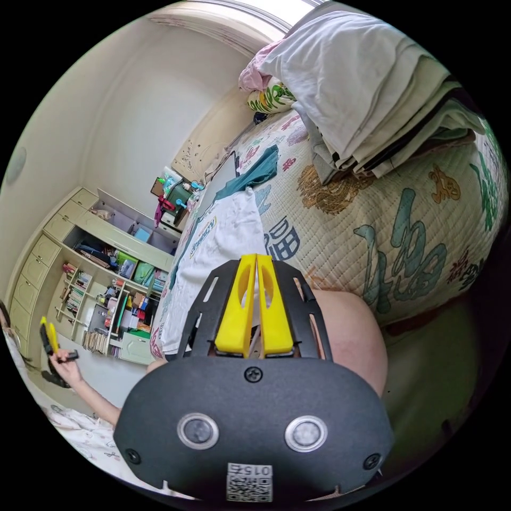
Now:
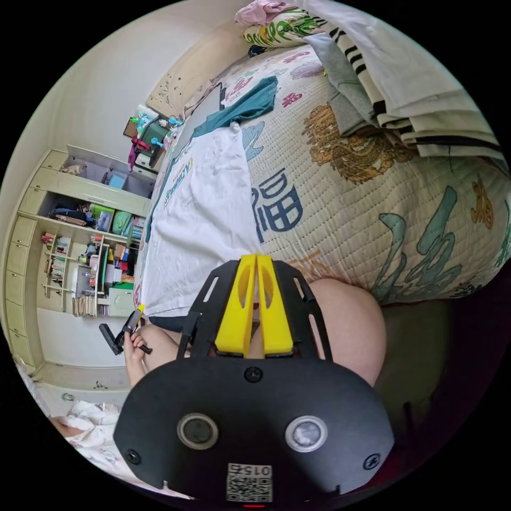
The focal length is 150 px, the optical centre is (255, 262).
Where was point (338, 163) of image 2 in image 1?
[320, 204]
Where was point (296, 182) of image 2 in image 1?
[294, 223]
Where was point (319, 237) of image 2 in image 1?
[313, 257]
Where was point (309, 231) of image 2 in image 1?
[305, 254]
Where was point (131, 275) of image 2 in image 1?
[147, 325]
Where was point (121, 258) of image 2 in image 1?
[139, 306]
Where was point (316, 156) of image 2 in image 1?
[306, 203]
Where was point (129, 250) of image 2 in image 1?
[148, 300]
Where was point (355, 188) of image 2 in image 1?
[334, 217]
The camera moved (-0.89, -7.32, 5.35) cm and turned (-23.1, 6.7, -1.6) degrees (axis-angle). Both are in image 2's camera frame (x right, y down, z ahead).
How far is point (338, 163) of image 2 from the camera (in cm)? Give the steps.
Same point in image 1: (320, 204)
Lens distortion: too large to triangulate
Estimated depth ≈ 16.2 cm
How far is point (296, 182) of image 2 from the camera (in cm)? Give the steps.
Same point in image 1: (294, 223)
Lens distortion: too large to triangulate
Estimated depth ≈ 20.4 cm
